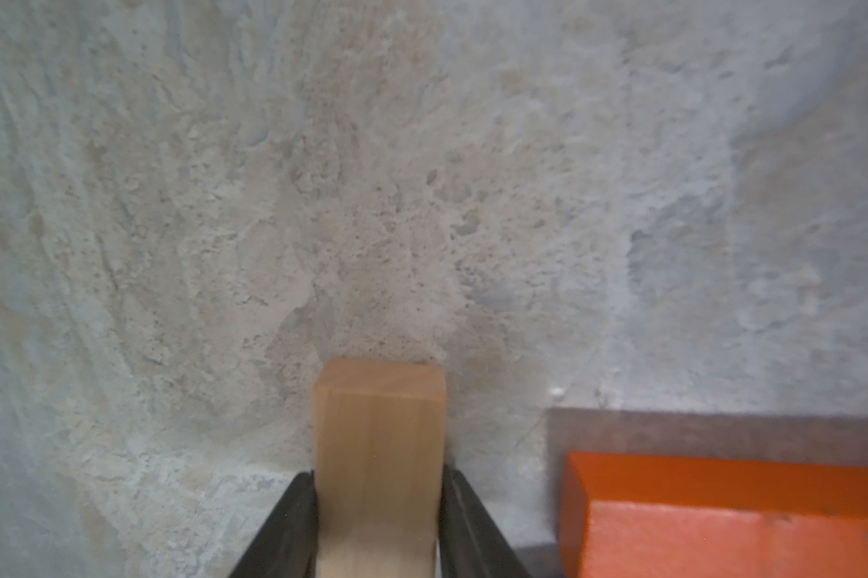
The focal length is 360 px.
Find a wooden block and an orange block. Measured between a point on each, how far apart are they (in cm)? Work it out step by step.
Wooden block: at (380, 403), depth ≈ 7.5 cm
Orange block: at (662, 521), depth ≈ 7.6 cm
Difference across the image ≈ 6.5 cm
Depth difference = 7.6 - 7.5 = 0.1 cm
Total distance = √(difference across the image² + depth difference²) = √(6.5² + 0.1²) = 6.5 cm
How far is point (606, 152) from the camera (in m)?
0.070
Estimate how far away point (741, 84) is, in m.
0.064
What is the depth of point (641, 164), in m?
0.070
